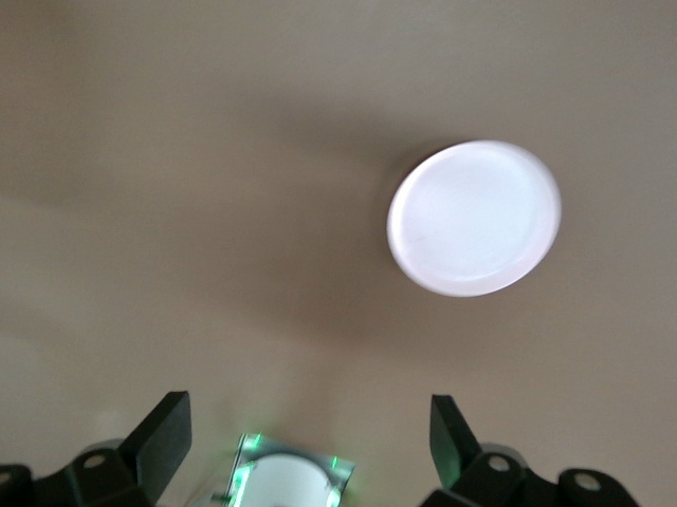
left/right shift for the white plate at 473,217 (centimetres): right: 16.8
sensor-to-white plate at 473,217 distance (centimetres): 47.7
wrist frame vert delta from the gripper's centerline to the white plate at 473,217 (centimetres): up: 6.8
